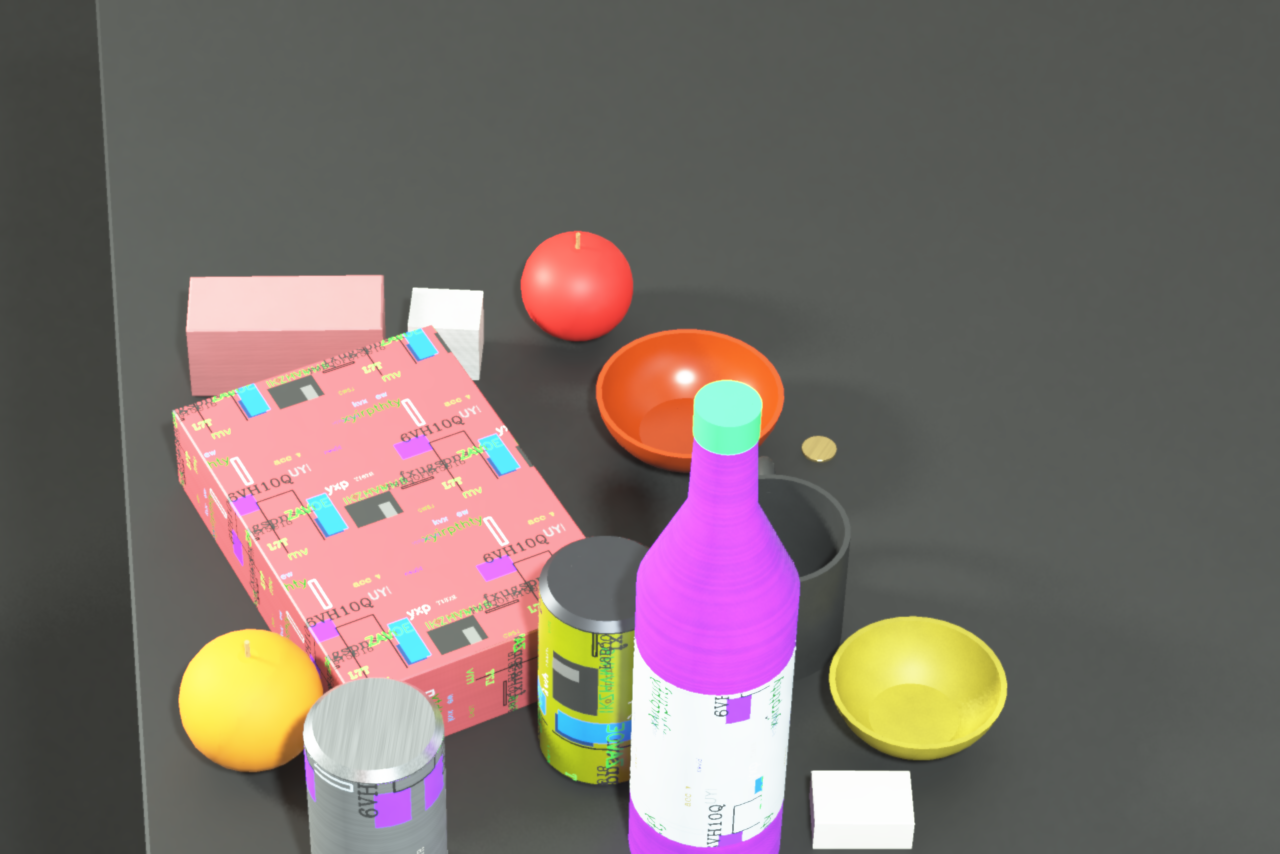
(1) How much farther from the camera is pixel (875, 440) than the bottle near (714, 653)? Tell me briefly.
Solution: That's about 0.36 metres.
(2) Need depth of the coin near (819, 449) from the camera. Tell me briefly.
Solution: It's about 1.96 metres away.
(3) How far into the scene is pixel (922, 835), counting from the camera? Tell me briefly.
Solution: Looks like 1.77 metres.
